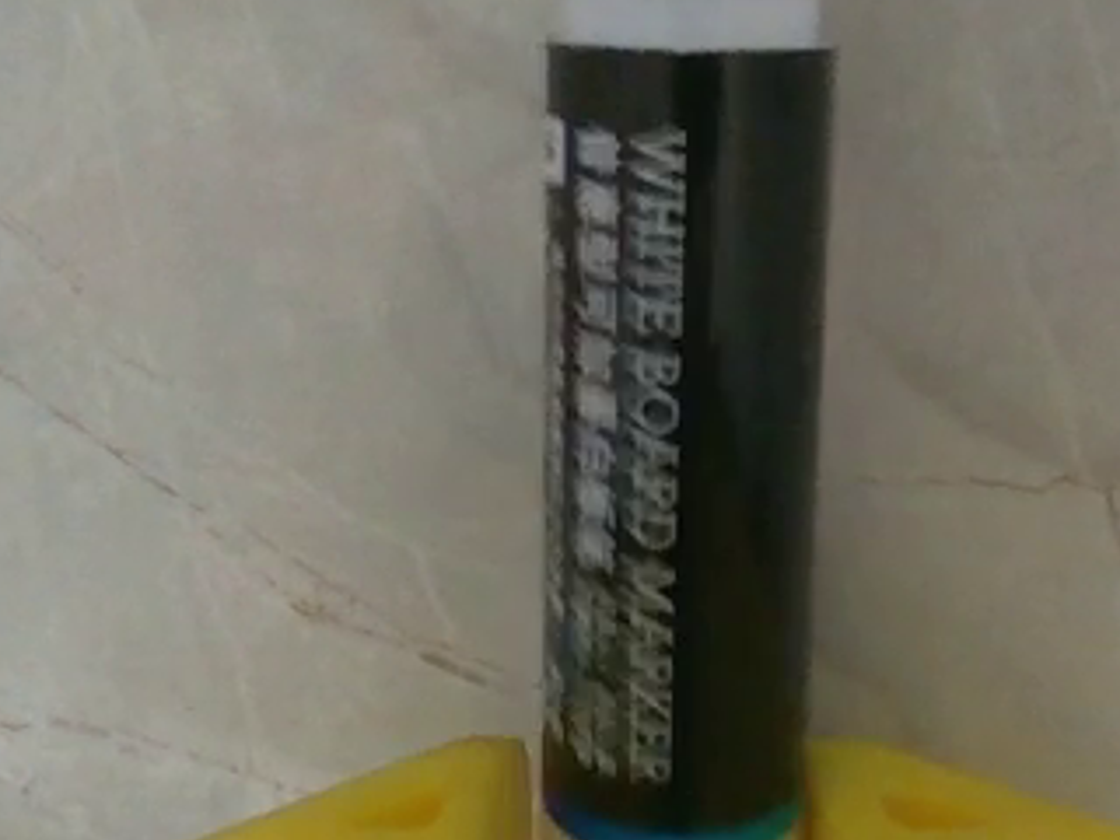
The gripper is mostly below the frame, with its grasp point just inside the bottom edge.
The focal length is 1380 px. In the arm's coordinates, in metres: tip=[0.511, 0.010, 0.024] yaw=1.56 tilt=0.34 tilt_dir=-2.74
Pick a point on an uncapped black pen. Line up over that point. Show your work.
Uncapped black pen: at (680, 393)
Spot straight below the gripper: (663, 811)
Offset right in the picture ~ 0.004 m
Offset up in the picture ~ 0.033 m
Picture right, in the arm's axes = (cos(yaw), sin(yaw)) = (cos(1.56), sin(1.56)) = (0.011, 1.000)
Picture up, in the arm's axes = (-sin(yaw), cos(yaw)) = (-1.000, 0.011)
Move = offset right * picture right + offset up * picture up = 0.004 * (0.011, 1.000) + 0.033 * (-1.000, 0.011) = (-0.033, 0.004) m
Target = tip + move = (0.511, 0.010) + (-0.033, 0.004) = (0.478, 0.014) m
Length of the move = sqrt((-0.033)**2 + 0.004**2) = 0.033 m
Lined up before the move (within 0.02 m)? 0.033 >= 0.02, so no
